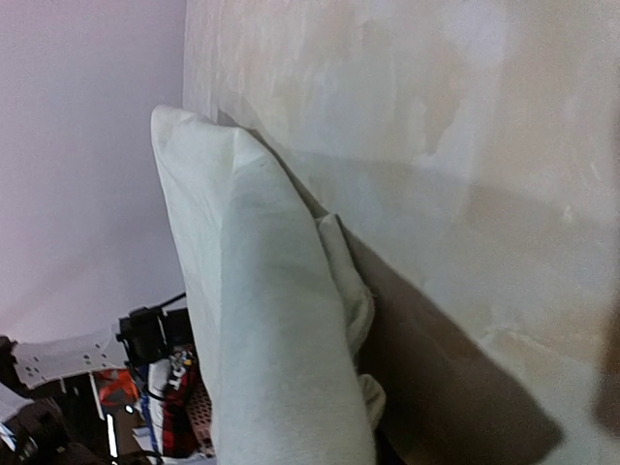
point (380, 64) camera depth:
3 inches.
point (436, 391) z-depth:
3 inches.
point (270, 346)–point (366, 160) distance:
2 inches.
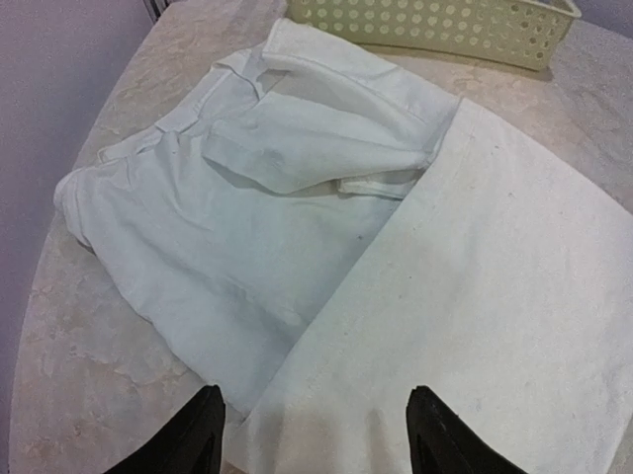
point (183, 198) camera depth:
9 inches.
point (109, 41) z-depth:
13 inches.
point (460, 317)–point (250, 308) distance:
5 inches.
